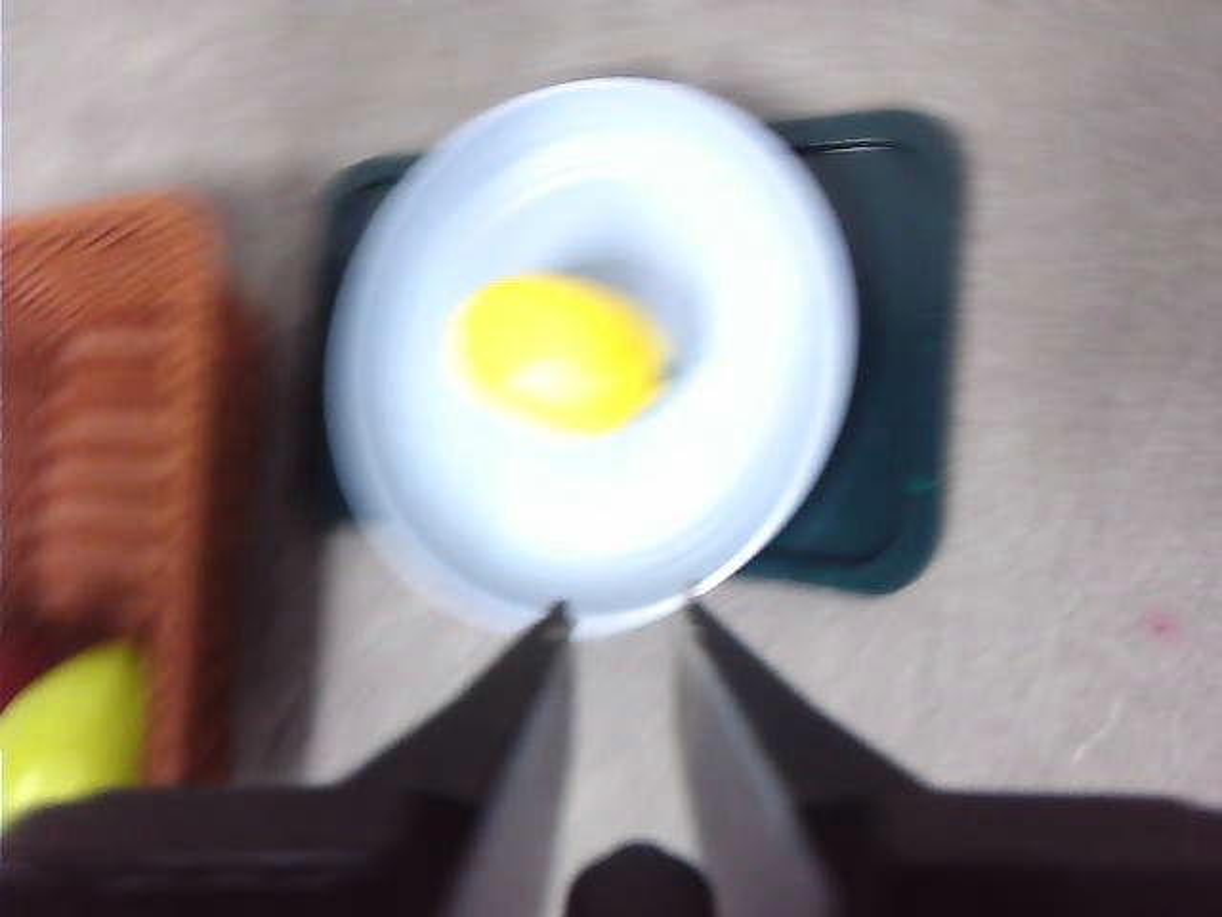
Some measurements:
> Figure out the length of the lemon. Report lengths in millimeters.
70 mm.
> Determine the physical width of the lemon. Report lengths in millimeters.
49 mm.
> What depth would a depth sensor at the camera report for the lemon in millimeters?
267 mm.
